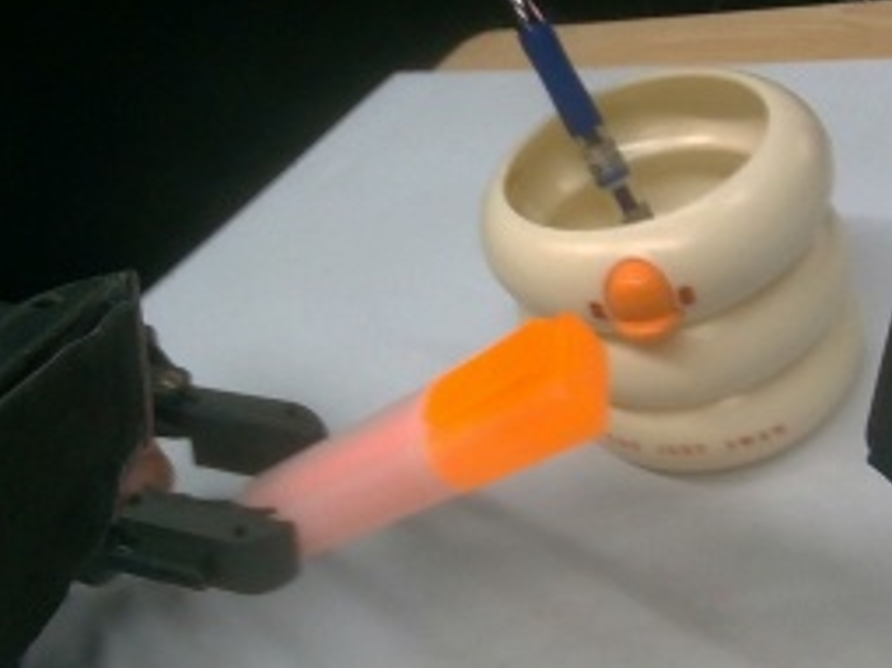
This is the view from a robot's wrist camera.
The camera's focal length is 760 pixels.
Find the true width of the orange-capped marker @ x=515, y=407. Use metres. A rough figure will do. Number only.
0.02
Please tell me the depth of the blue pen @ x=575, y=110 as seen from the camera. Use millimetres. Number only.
246
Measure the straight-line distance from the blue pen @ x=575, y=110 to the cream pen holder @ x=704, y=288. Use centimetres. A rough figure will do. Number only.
8
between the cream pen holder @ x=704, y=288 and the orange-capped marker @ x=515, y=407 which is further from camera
cream pen holder
